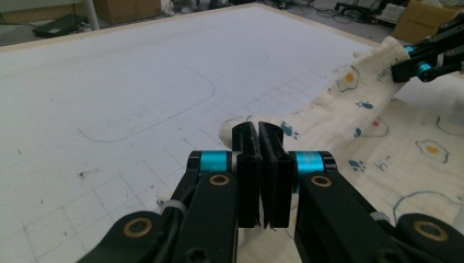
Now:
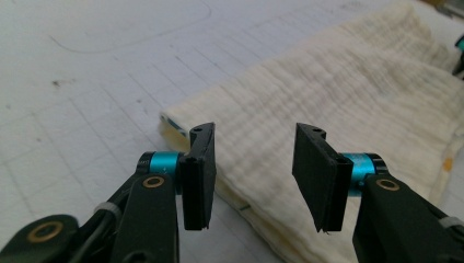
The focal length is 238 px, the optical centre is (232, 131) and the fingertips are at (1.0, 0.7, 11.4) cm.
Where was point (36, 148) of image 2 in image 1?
[63, 242]
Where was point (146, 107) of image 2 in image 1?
[157, 193]
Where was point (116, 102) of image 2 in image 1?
[132, 189]
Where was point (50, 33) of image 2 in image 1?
[79, 125]
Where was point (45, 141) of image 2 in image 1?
[71, 235]
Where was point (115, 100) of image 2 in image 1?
[131, 187]
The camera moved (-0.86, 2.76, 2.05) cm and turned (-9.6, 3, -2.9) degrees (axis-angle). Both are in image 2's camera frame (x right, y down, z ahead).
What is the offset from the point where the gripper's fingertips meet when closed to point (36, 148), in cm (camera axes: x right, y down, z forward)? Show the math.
In image 1: (63, 242)
Lens distortion: small
Without the rotation = (63, 242) rotated by (9.6, -3, 2.9) degrees = (50, 191)
Shift in y = 191 - 148 = 43 px
Pixels from centre = 191 - 131 = 60 px
Depth = (focal length × move down - pixels from centre × move ahead) / shift = (238 × 2.76 - 60 × 2.05) / 43 = (656.88 - 123) / 43 = 533.88 / 43 = 12.4 cm
Right of the camera = (x - centre x) × depth / focal length = (36 - 232) × 12.4 / 238 = -10.2 cm
Down from the camera = (y - centre y) × depth / focal length = (148 - 131) × 12.4 / 238 = 0.9 cm
From the fingertips = (right, down, depth) - fingertips = (-10.2, 0.9, 12.4) - (1.0, 0.7, 11.4) = (-11.2, 0.2, 1.0) cm
Between the fingers? no
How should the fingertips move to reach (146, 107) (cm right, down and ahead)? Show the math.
In image 1: (157, 193)
Lens distortion: small
Without the rotation = (157, 193) rotated by (9.6, -3, 2.9) degrees = (143, 148)
Shift in y = 148 - 107 = 41 px
Pixels from centre = 148 - 131 = 17 px
Depth = (focal length × move down - pixels from centre × move ahead) / shift = (238 × 2.76 - 17 × 2.05) / 41 = (656.88 - 34.85) / 41 = 622.03 / 41 = 15.2 cm
Right of the camera = (x - centre x) × depth / focal length = (146 - 232) × 15.2 / 238 = -5.5 cm
Down from the camera = (y - centre y) × depth / focal length = (107 - 131) × 15.2 / 238 = -1.5 cm
From the fingertips = (right, down, depth) - fingertips = (-5.5, -1.5, 15.2) - (1.0, 0.7, 11.4) = (-6.5, -2.2, 3.8) cm
Between the fingers? no
